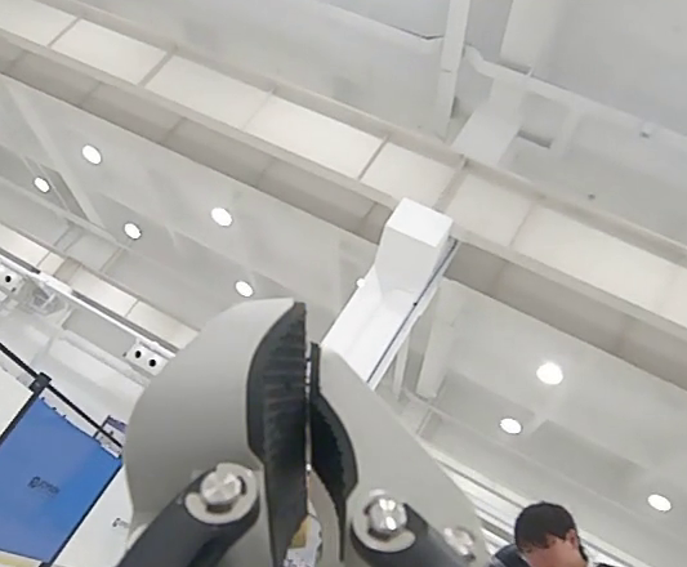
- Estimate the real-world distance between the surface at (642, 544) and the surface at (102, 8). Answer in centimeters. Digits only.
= 778.6
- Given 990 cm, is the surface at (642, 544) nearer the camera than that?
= yes
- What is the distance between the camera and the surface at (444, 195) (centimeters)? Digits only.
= 485.9
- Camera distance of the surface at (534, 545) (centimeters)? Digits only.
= 176.5
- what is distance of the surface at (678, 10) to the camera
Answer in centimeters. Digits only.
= 371.3
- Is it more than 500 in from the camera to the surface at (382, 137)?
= no
